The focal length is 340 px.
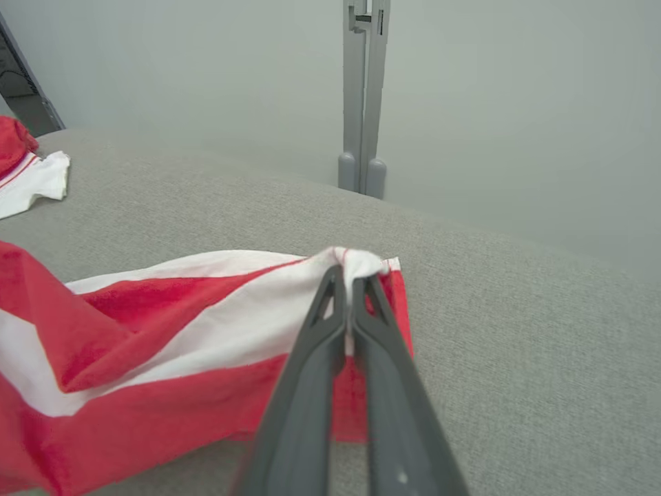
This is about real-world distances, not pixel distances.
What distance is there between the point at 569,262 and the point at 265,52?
0.62 meters

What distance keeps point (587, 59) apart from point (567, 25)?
0.184 feet

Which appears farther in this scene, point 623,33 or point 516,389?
point 623,33

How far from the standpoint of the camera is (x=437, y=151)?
0.63m

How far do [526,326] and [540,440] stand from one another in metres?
0.09

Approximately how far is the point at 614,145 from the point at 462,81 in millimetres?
254

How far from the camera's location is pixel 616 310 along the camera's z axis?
0.965 feet

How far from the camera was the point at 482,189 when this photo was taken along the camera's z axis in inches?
25.42

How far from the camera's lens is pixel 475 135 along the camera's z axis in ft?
1.92

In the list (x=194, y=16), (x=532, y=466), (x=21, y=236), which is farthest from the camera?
(x=194, y=16)

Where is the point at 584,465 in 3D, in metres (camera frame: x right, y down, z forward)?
(0.162, 0.138, 0.207)

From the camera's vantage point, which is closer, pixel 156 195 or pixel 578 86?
pixel 156 195

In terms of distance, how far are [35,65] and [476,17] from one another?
1162mm

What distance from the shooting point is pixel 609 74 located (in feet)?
1.48

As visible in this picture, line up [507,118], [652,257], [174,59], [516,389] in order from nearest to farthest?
[516,389]
[507,118]
[652,257]
[174,59]

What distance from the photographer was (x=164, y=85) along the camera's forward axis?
799 millimetres

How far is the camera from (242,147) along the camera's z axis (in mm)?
833

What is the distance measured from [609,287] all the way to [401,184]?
453 mm

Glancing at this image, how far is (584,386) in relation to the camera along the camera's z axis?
243mm

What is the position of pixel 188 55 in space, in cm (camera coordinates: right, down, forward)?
(-30.4, -41.2, 71.9)

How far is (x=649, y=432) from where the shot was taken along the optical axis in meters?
0.22

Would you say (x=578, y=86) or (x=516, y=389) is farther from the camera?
(x=578, y=86)

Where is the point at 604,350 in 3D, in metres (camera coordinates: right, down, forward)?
(0.220, 0.083, 0.263)
